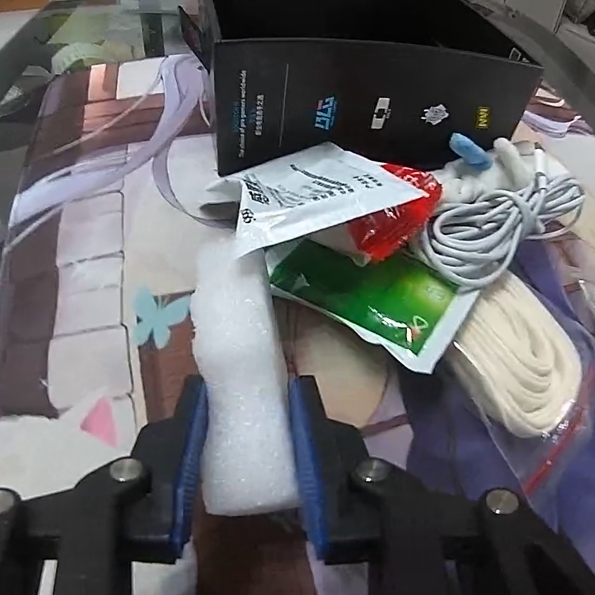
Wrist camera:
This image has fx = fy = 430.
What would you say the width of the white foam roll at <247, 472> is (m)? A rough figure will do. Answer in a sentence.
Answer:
The estimated width of the white foam roll at <247, 472> is 0.02m.
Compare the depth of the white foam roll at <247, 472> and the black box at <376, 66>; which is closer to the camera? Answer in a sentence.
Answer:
Of the white foam roll at <247, 472> and the black box at <376, 66>, nearest the camera position is the white foam roll.
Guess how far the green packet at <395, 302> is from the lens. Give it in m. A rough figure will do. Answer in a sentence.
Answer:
The z-distance from the camera to the green packet at <395, 302> is 0.15m.
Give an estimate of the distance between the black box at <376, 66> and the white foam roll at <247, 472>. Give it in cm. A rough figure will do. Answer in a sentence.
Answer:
A straight line from the black box at <376, 66> to the white foam roll at <247, 472> would be 17cm long.
